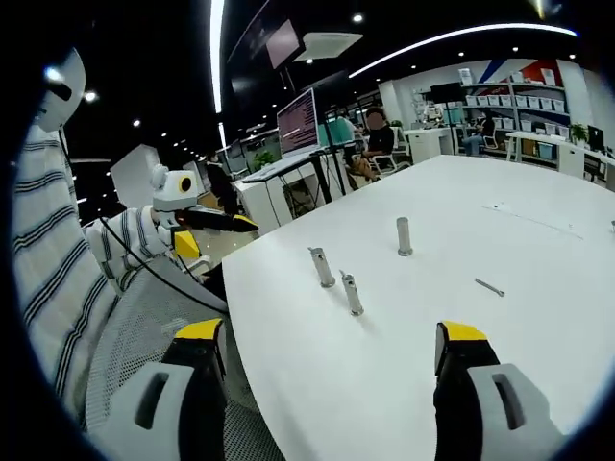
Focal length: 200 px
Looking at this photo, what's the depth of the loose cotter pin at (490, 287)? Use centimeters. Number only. 19.9
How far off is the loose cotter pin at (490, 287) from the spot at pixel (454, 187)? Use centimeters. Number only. 41.7
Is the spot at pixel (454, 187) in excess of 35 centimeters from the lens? Yep.
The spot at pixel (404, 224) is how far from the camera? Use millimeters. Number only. 305
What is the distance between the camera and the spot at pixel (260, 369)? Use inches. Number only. 8.2
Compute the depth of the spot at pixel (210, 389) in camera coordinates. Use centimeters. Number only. 7.8
